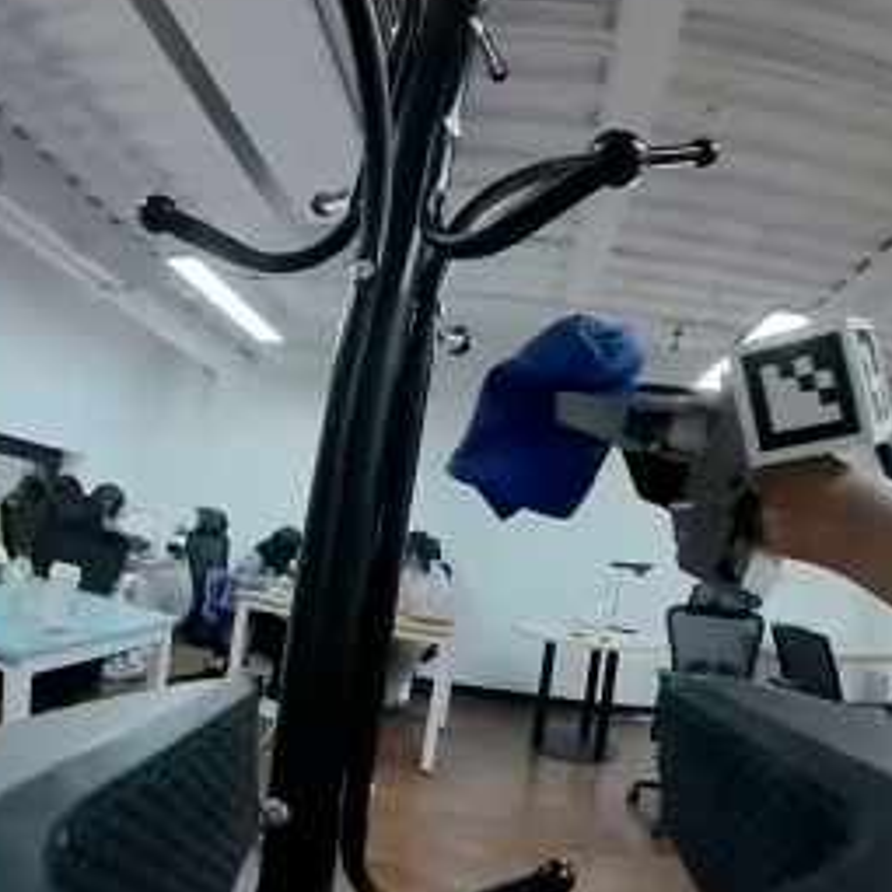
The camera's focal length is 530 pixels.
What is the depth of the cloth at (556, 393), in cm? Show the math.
True size: about 14.3 cm
Opposite edges: (501, 517), (590, 319)
Size in pixels = sqrt((590 - 501)^2 + (517 - 319)^2) = 217 px
Depth = focal length * true size / size in pixels = 530 * 14.3 / 217 = 34.9 cm
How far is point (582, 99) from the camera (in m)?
1.875
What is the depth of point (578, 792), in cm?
232.8
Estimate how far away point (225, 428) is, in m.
4.519
